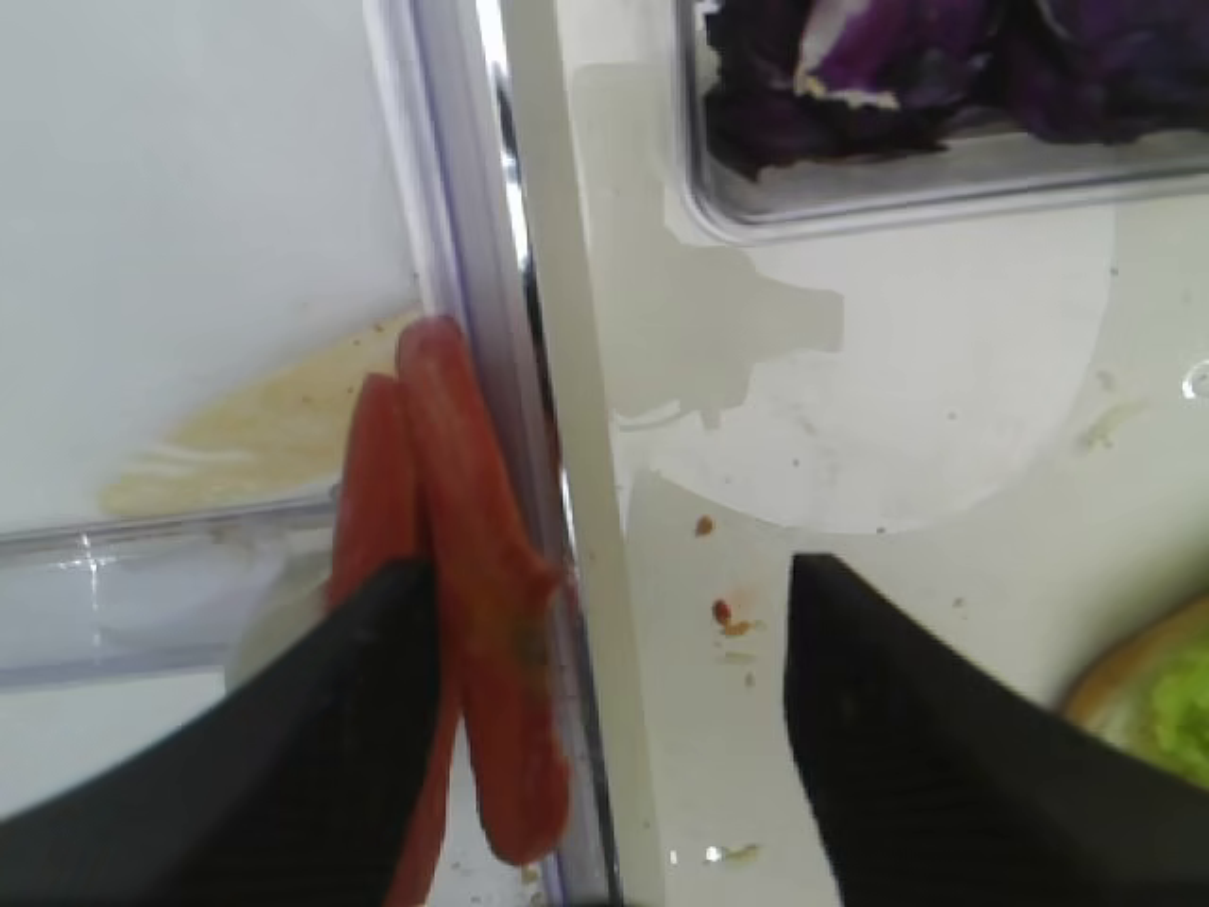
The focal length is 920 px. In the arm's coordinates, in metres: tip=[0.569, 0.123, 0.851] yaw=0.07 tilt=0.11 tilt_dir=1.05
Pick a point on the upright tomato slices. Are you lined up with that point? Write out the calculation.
Upright tomato slices: at (482, 624)
Where the gripper would land: (588, 460)
Offset right in the picture ≈ -0.019 m
Offset up in the picture ≈ -0.010 m
Picture right, in the arm's axes = (cos(yaw), sin(yaw)) = (cos(0.07), sin(0.07)) = (0.998, 0.070)
Picture up, in the arm's axes = (-sin(yaw), cos(yaw)) = (-0.070, 0.998)
Move = offset right × picture right + offset up × picture up = -0.019 × (0.998, 0.070) + (-0.010) × (-0.070, 0.998) = (-0.018, -0.011) m
Target = tip + move = (0.569, 0.123) + (-0.018, -0.011) = (0.551, 0.112) m
Distance to move = √((-0.018)² + (-0.011)²) = 0.021 m
Lined up (within 0.02 m)? 0.021 ≥ 0.02, so no
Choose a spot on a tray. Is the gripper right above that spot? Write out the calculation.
Tray: at (851, 433)
Where the gripper would land: (588, 460)
Offset right in the picture ≈ 0.051 m
Offset up in the picture ≈ 0.004 m
Picture right, in the arm's axes = (cos(yaw), sin(yaw)) = (cos(0.07), sin(0.07)) = (0.998, 0.070)
Picture up, in the arm's axes = (-sin(yaw), cos(yaw)) = (-0.070, 0.998)
Move = offset right × picture right + offset up × picture up = 0.051 × (0.998, 0.070) + 0.004 × (-0.070, 0.998) = (0.051, 0.008) m
Target = tip + move = (0.569, 0.123) + (0.051, 0.008) = (0.620, 0.131) m
Distance to move = √(0.051² + 0.008²) = 0.052 m
Lined up (within 0.02 m)? 0.052 ≥ 0.02, so no
